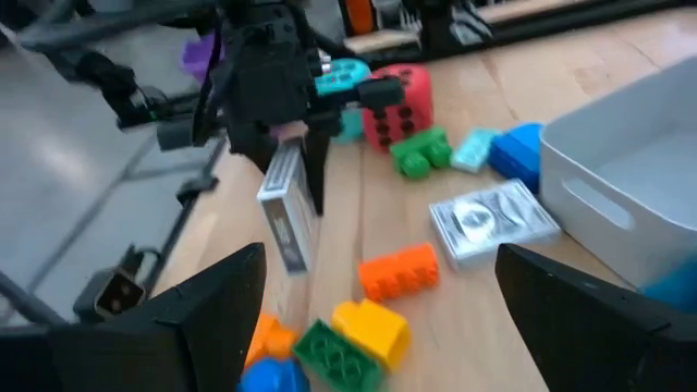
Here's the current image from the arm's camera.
The TCP must translate sideways to align with the green brick at column 419, row 154, by 2.5 inches right.
Looking through the camera, the green brick at column 419, row 154 is about 15.4 inches away.
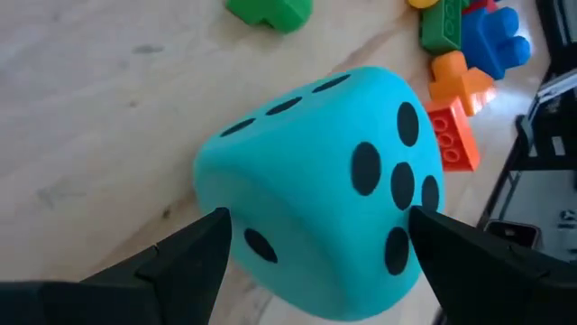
The TCP must translate sideways to align with the cyan die, by 0.1 inches left.
Looking through the camera, the cyan die is about 3.3 inches away.
